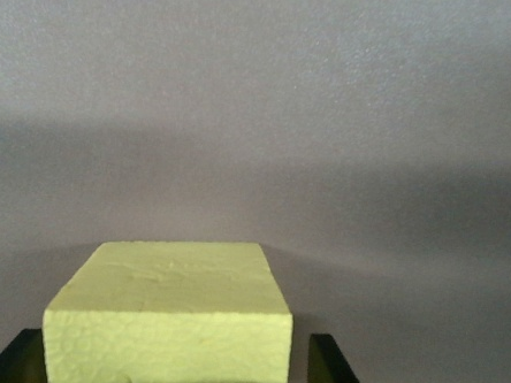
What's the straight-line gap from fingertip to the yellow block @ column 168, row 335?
63 millimetres

